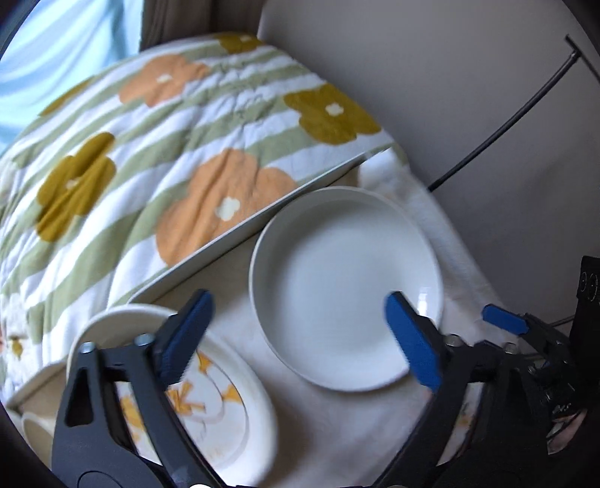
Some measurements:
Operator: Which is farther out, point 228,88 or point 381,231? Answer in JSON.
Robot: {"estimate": "point 228,88"}
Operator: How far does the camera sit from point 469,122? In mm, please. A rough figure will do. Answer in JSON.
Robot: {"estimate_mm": 457}
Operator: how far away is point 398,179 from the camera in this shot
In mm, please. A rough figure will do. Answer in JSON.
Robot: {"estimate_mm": 199}
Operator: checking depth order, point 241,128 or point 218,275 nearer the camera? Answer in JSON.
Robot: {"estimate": "point 218,275"}
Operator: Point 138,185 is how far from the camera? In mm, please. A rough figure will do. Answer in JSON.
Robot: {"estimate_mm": 347}
